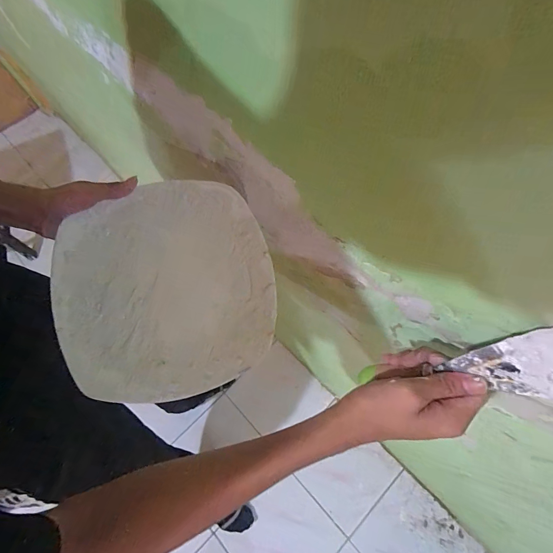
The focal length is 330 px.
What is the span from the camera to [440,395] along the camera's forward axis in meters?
0.259

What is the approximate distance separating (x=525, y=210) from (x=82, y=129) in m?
2.237

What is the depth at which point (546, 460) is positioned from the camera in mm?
330

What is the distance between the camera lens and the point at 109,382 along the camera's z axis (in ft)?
1.120

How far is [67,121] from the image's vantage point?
1845 millimetres

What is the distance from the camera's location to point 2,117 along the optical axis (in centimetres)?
179.0

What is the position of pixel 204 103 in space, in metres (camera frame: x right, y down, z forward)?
(-0.077, -0.186, 0.354)

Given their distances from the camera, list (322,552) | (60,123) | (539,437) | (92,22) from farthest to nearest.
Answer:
(60,123) → (322,552) → (92,22) → (539,437)

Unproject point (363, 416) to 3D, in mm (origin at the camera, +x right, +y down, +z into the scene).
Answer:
(72, 116, 273)

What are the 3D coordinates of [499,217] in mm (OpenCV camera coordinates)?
(125, -33, 186)

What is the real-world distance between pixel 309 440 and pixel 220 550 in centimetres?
104.5

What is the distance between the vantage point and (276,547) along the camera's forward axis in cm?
102.8

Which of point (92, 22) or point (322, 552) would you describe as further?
point (322, 552)

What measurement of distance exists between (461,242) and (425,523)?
46.43 inches

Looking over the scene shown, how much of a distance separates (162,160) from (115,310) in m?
0.339

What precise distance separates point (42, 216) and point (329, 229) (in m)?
0.319

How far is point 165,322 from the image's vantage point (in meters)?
0.377

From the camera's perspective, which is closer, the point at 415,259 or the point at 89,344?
the point at 415,259

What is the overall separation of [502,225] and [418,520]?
1199 millimetres

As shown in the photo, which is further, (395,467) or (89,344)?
(395,467)

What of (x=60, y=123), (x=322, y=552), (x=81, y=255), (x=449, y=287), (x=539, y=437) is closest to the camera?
(x=449, y=287)

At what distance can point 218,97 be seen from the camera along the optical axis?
0.325 metres

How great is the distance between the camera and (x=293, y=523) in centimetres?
104.9
